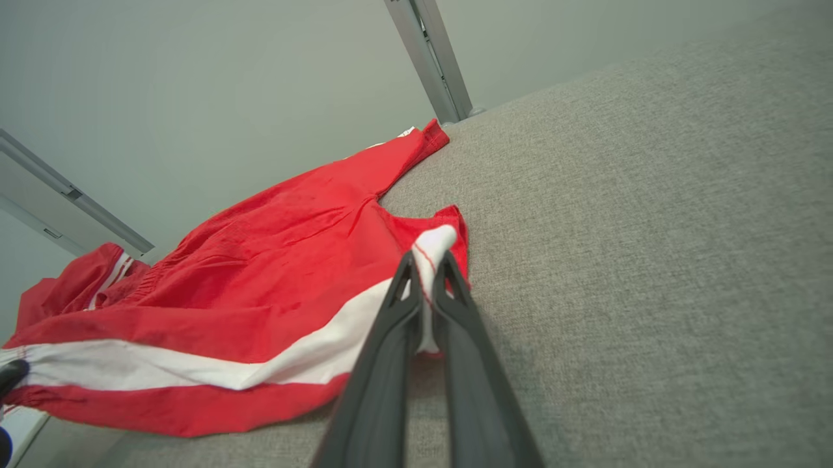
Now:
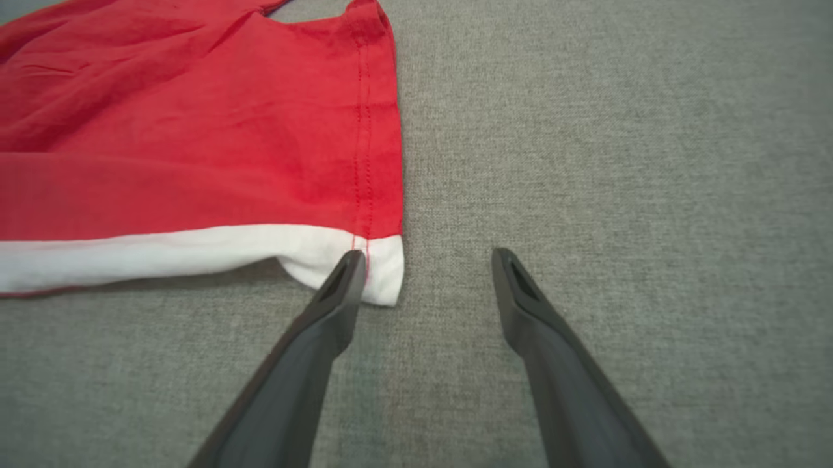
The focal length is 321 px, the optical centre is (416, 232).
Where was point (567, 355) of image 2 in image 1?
on the gripper
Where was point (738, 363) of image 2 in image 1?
out of view
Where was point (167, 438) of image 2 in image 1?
out of view
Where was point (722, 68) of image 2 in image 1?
out of view
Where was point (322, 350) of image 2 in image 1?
on the gripper
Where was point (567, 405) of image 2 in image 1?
on the gripper
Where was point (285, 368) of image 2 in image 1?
on the gripper
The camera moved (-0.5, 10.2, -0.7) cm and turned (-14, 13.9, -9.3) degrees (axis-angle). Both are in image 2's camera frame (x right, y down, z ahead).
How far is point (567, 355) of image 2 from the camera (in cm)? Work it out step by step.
Same point in image 1: it moves with the camera, so can't triangulate
Depth ~ 6.7 cm
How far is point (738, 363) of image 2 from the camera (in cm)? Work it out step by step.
Same point in image 1: out of view, so can't triangulate
Depth ~ 8.4 cm
